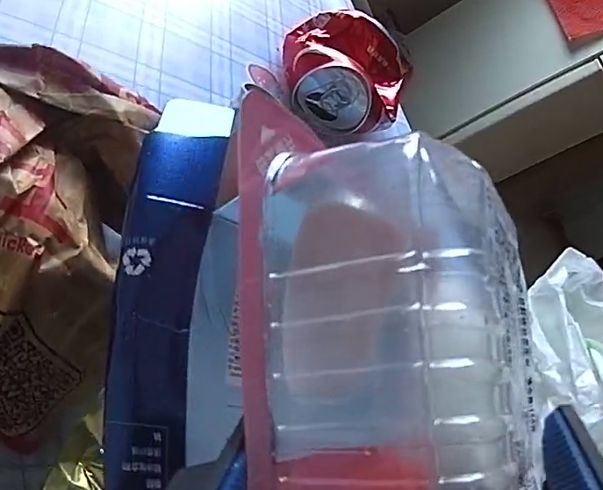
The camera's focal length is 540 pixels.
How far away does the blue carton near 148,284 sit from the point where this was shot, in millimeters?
Roughly 131 millimetres
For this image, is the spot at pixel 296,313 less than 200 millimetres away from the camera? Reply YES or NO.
YES
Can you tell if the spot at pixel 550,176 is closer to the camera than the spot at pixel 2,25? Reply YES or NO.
NO
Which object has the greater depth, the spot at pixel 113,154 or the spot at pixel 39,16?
The spot at pixel 39,16
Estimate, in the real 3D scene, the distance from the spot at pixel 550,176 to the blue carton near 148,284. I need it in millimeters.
Roughly 2116 millimetres
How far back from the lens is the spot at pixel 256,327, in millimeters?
Roughly 109 millimetres
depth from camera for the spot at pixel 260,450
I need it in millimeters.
Roughly 103 millimetres
